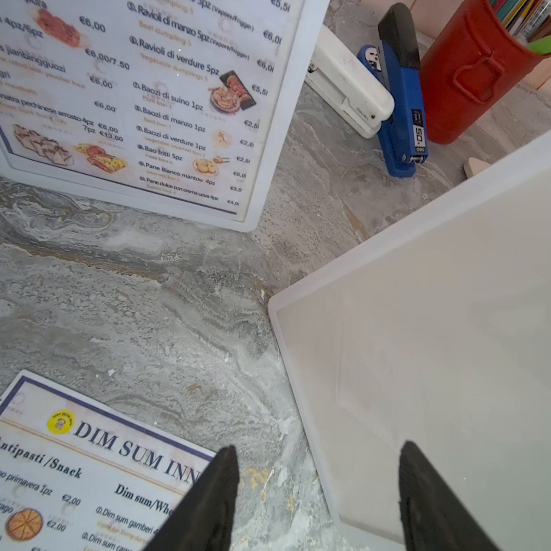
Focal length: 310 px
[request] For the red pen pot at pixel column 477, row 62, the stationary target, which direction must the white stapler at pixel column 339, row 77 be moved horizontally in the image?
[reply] Right.
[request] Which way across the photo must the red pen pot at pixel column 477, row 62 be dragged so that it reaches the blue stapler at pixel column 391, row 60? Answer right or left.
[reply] Left.
